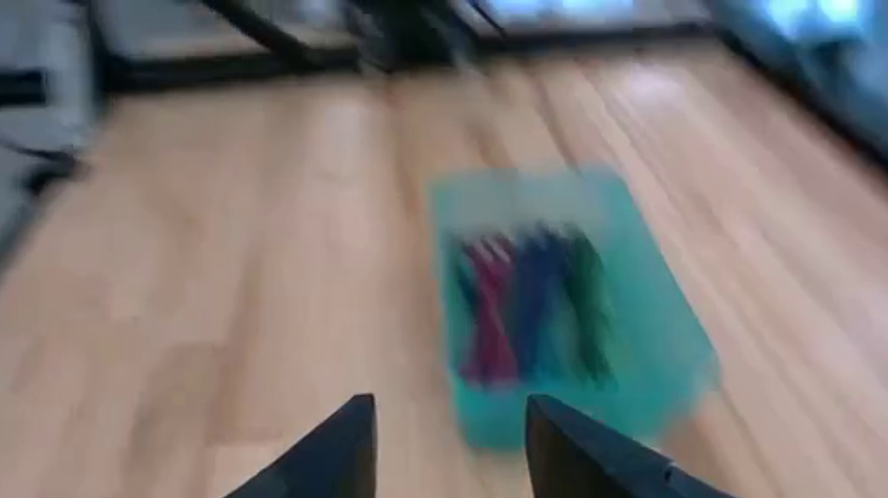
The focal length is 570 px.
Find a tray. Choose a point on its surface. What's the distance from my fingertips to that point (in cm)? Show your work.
Where the fingertips would meet: pixel (461, 412), depth ~ 10.9 cm
Tray: pixel (672, 376), depth ~ 27.4 cm
Forward = object depth - fingertip depth = 27.4 - 10.9 = 16.5 cm
Right of the fingertips ~ 11.9 cm
Down from the fingertips ~ 1.1 cm
Total distance = sqrt(forward**2 + right**2 + down**2) = sqrt(16.5**2 + 11.9**2 + 1.1**2) = 20.4 cm
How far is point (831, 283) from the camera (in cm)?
38.0
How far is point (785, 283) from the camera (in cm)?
38.2
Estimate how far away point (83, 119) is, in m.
0.591
